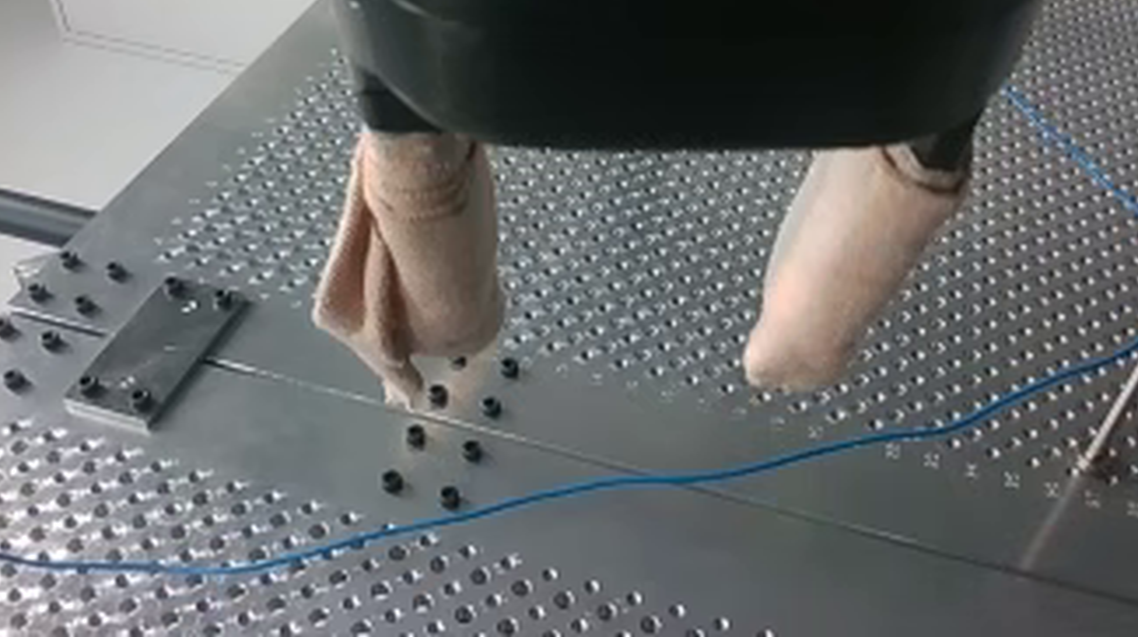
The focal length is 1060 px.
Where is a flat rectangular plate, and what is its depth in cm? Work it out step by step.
Pixel: (148, 351)
Opposite edges: (101, 421), (209, 287)
Size in the image = sqrt((209 - 101)^2 + (421 - 287)^2) = 172 px
Actual size: about 9.9 cm
Distance from the camera = focal length * actual size / size in the image = 1060 * 9.9 / 172 = 61.0 cm
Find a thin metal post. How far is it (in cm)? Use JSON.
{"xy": [1115, 411], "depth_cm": 53.3}
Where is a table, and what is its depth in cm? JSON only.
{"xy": [667, 232], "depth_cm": 68.7}
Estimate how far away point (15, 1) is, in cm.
212.5
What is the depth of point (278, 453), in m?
0.534
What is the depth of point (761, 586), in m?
0.495
